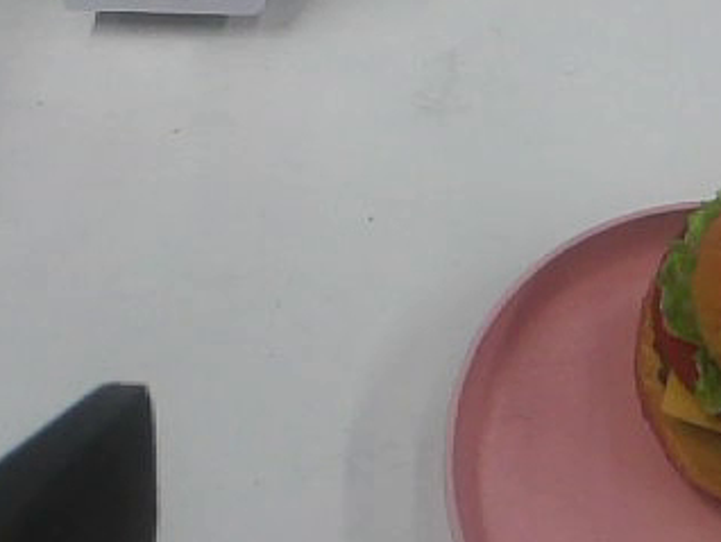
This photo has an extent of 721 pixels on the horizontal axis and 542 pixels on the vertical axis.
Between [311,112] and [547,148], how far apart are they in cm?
10.7

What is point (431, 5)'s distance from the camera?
54.7cm

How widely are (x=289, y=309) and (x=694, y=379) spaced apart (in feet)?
0.540

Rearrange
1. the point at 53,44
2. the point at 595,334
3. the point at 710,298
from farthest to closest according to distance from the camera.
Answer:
the point at 53,44 → the point at 595,334 → the point at 710,298

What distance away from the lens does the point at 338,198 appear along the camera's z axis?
474mm

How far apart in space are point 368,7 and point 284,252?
0.155m

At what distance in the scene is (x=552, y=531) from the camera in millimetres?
369

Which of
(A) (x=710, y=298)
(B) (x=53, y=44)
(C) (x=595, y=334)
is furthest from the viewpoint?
(B) (x=53, y=44)

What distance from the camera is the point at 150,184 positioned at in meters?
0.488

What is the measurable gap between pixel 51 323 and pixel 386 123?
6.31 inches

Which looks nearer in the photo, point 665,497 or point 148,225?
point 665,497

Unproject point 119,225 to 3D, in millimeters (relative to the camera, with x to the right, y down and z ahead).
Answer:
(-97, -19, 475)

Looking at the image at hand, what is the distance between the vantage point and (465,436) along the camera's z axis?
38.0 centimetres

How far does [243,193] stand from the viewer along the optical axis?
0.481 meters

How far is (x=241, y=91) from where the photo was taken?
1.708ft

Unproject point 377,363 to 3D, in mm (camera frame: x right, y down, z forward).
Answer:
(6, 34, 422)

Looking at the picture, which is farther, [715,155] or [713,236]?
[715,155]

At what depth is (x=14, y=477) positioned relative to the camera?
0.098 m

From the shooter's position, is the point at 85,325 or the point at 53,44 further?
the point at 53,44

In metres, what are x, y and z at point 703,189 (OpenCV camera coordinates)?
(0.143, -0.034, 0.460)

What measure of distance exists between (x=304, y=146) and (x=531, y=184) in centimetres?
10.1

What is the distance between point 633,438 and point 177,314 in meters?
0.177

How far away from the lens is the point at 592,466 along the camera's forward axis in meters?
0.381
